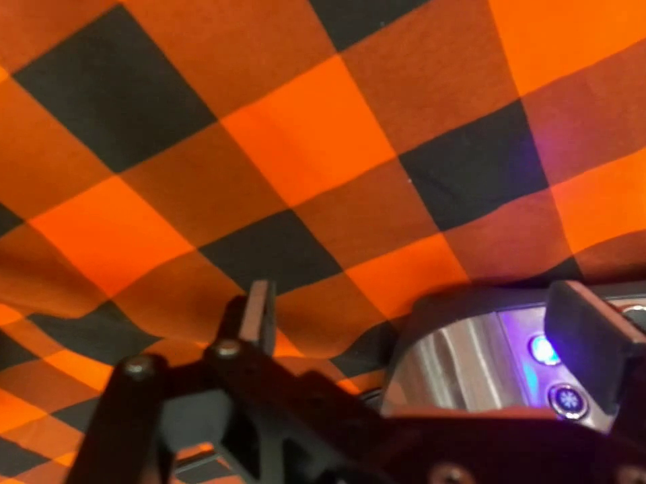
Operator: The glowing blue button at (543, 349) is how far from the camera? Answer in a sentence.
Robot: From the viewpoint of this photo, the glowing blue button at (543, 349) is 0.17 m away.
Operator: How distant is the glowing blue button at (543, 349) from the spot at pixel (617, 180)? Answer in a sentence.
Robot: The direct distance between the spot at pixel (617, 180) and the glowing blue button at (543, 349) works out to 0.06 m.
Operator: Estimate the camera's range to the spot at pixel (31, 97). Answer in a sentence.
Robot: Seen from the camera, the spot at pixel (31, 97) lies at a depth of 0.14 m.
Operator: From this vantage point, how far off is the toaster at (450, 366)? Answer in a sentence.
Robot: Measured from the camera, the toaster at (450, 366) is 0.18 m away.
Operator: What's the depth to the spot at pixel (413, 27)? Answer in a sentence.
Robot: Measured from the camera, the spot at pixel (413, 27) is 0.13 m away.
